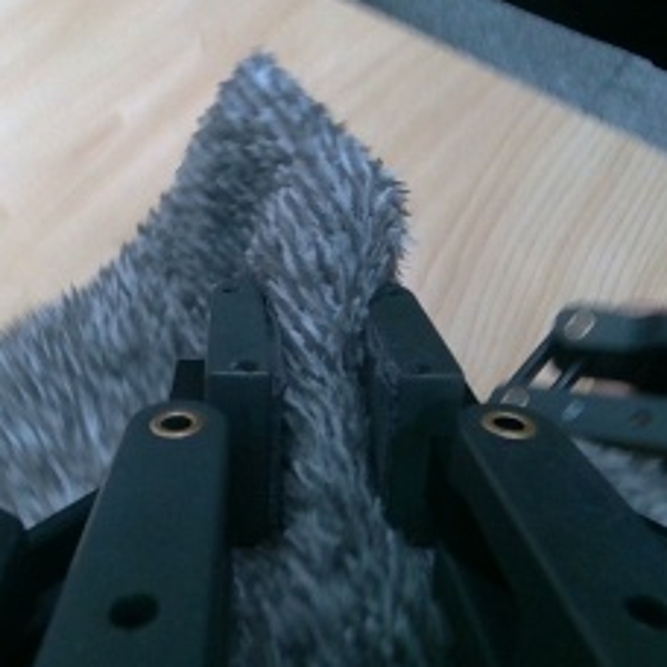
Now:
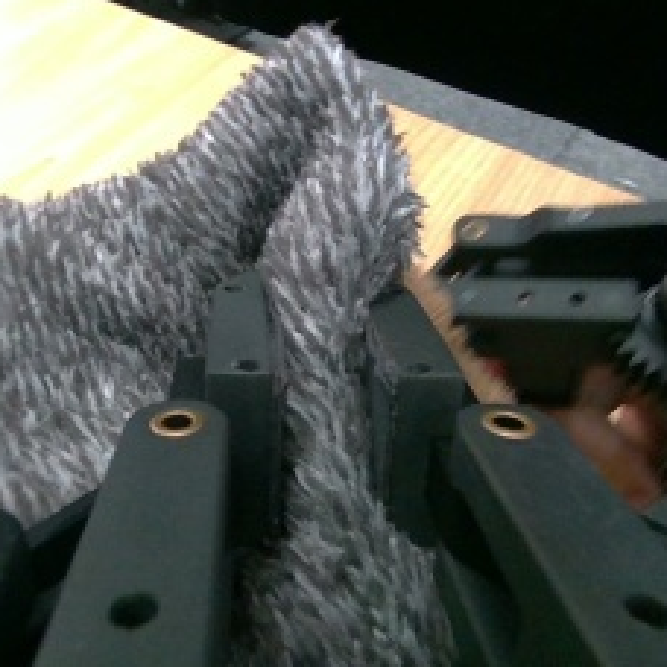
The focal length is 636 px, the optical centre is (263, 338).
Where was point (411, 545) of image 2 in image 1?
moved
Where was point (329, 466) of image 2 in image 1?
moved
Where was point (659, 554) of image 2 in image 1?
on the gripper
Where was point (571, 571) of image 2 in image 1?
on the gripper
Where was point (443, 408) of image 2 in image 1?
on the gripper
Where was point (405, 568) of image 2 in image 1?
moved
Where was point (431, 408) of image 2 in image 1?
on the gripper
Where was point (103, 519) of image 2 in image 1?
on the gripper
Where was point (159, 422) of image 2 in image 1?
on the gripper
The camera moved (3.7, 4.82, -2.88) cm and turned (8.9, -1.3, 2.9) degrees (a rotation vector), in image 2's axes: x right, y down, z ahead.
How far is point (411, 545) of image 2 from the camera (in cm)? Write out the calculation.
In image 1: it moved, so can't triangulate
Depth by eye: about 8.1 cm
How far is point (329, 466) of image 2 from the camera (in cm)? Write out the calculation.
In image 1: it moved, so can't triangulate
Depth by eye: about 8.3 cm
